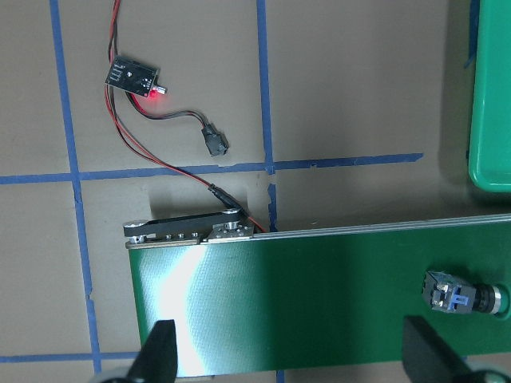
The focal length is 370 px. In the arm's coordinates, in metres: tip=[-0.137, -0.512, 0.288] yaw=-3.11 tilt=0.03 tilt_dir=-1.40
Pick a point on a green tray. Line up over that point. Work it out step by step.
Green tray: at (490, 137)
Spot straight below the gripper: (270, 218)
Error right in the picture ≈ 0.265 m
Error up in the picture ≈ 0.093 m
Picture right, in the arm's axes = (cos(yaw), sin(yaw)) = (cos(-3.11), sin(-3.11)) = (-1.000, -0.032)
Picture up, in the arm's axes = (-sin(yaw), cos(yaw)) = (0.032, -1.000)
Move = error right × picture right + error up × picture up = 0.265 × (-1.000, -0.032) + 0.093 × (0.032, -1.000) = (-0.262, -0.101) m
New position = tip + move = (-0.137, -0.512) + (-0.262, -0.101) = (-0.399, -0.613) m
Distance to move = √((-0.262)² + (-0.101)²) = 0.281 m
Lined up already (within 0.02 m)? 0.281 ≥ 0.02, so no
